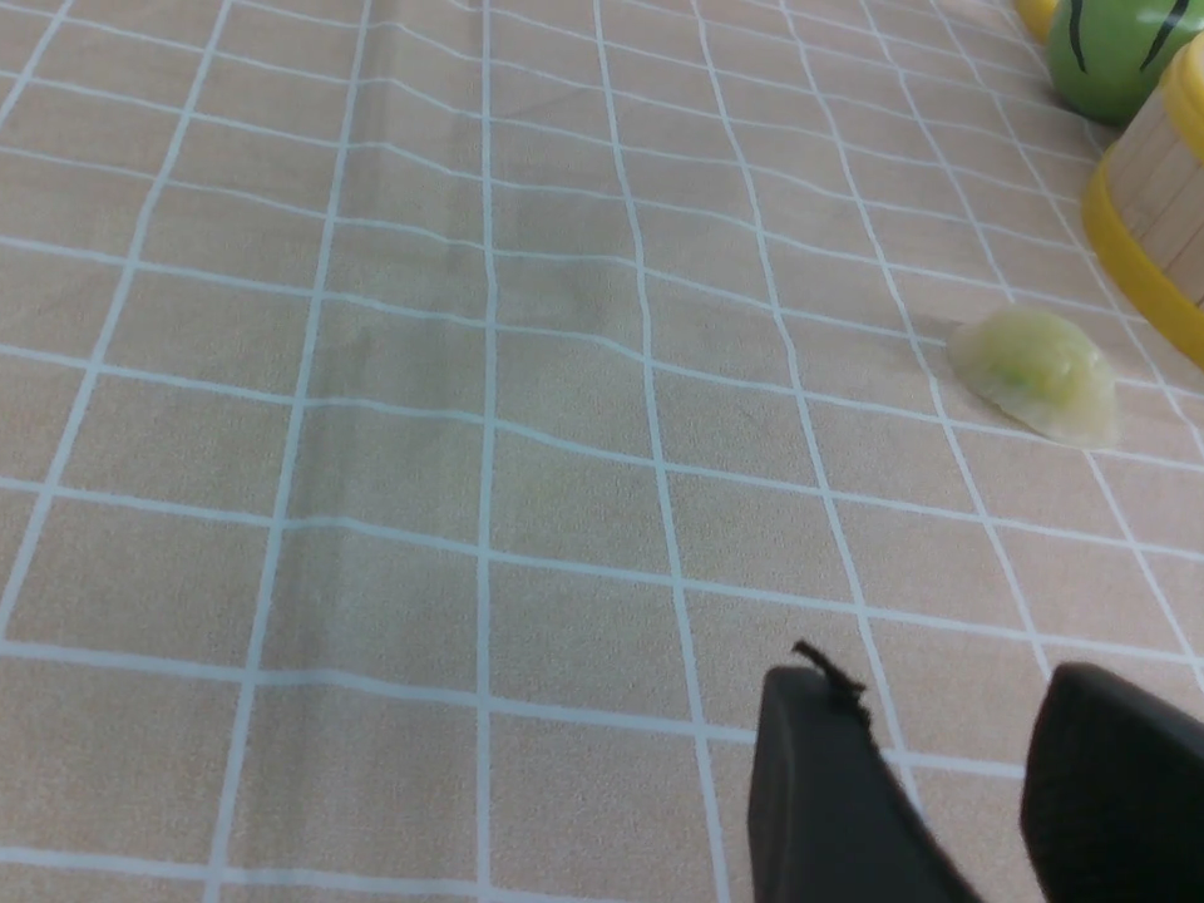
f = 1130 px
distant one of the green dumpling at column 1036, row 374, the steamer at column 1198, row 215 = the steamer
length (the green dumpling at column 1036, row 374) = 5.5 cm
